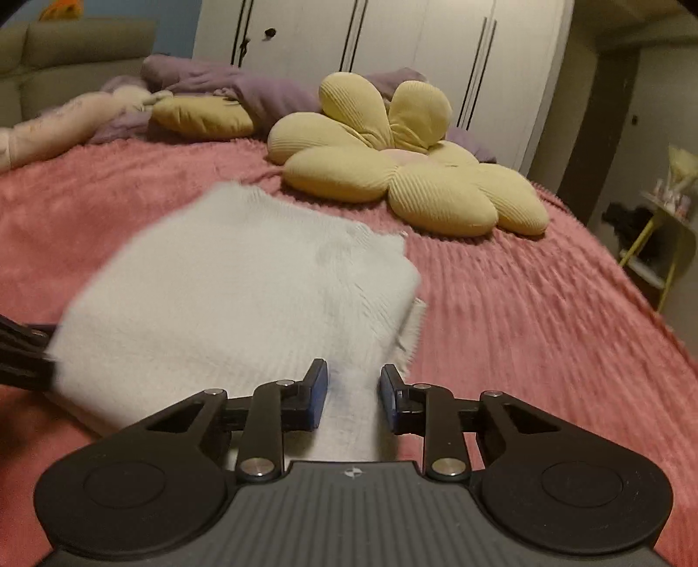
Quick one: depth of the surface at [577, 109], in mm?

2619

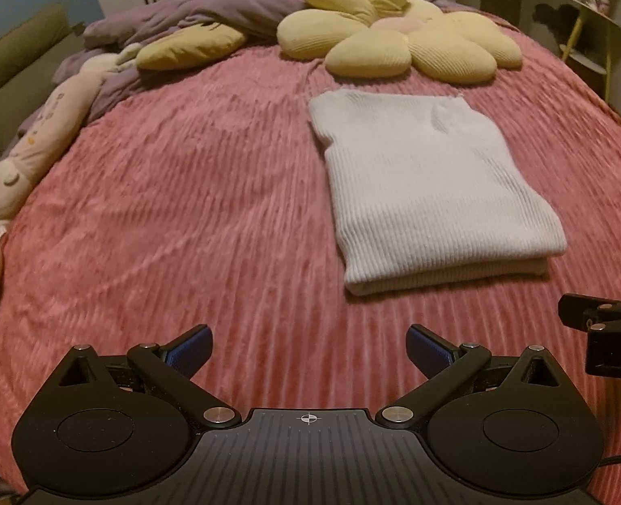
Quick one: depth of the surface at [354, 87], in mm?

432

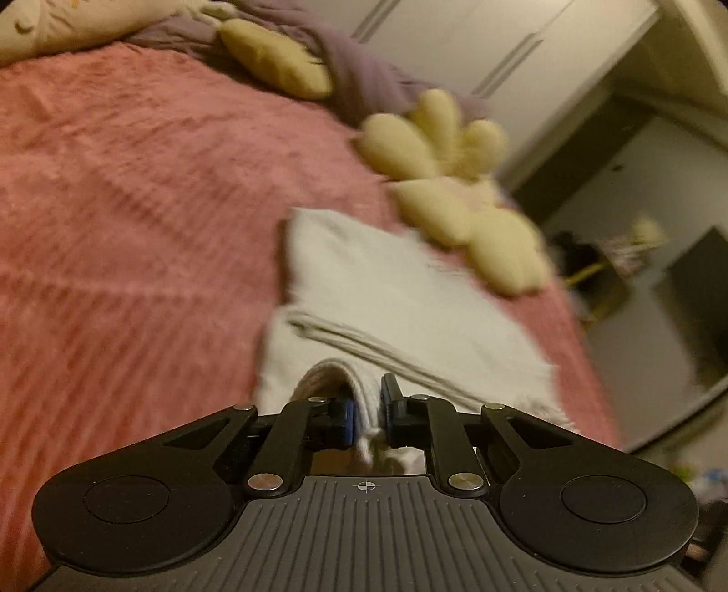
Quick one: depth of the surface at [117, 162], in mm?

258

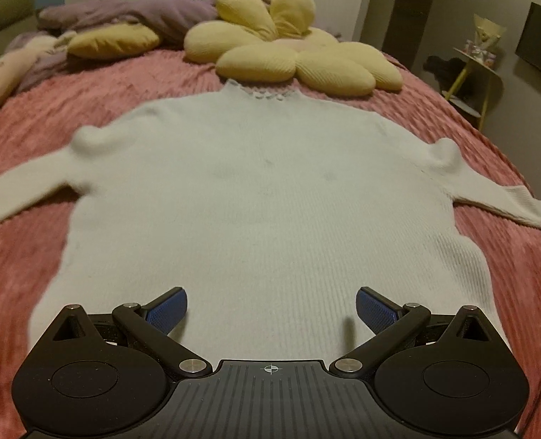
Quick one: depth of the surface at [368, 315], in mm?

120

